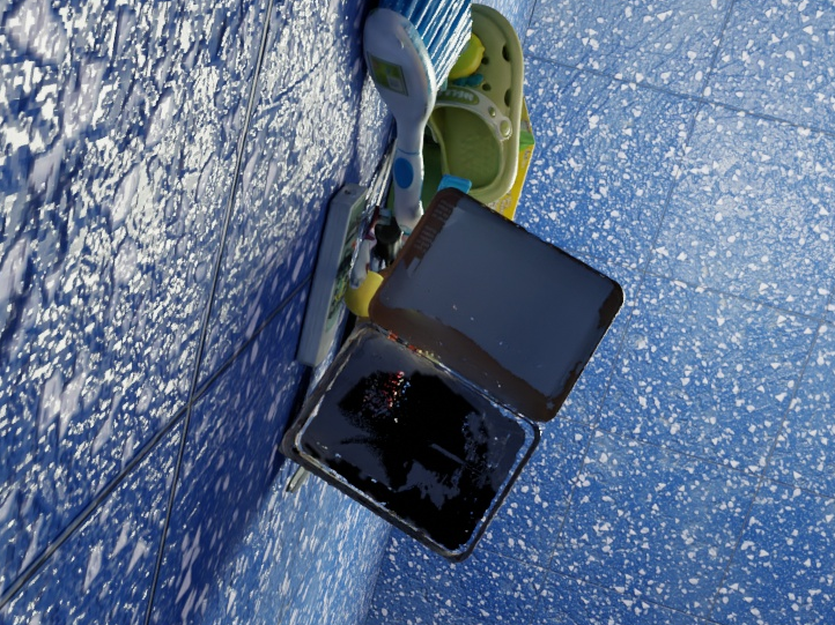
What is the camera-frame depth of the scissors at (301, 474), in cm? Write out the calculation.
Edges: (372, 273), (284, 491)
Actual size across the view ≈ 21.3 cm
Apparent size = √((372 − 284)² + (491 − 273)²) = 235 px
Focal length ≈ 1060 px
Depth = focal length × actual size / apparent size = 1060 × 21.3 / 235 = 96.1 cm
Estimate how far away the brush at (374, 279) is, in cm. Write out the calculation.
Edges: (458, 176), (350, 312)
Actual size across the view ≈ 16.3 cm
Apparent size = √((458 − 350)² + (312 − 176)²) = 174 px
Depth = focal length × actual size / apparent size = 1060 × 16.3 / 174 = 99.3 cm
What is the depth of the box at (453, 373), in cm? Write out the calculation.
Edges: (543, 240), (374, 513)
Actual size across the view ≈ 26.2 cm
Apparent size = √((543 − 374)² + (513 − 240)²) = 321 px
Depth = focal length × actual size / apparent size = 1060 × 26.2 / 321 = 86.5 cm
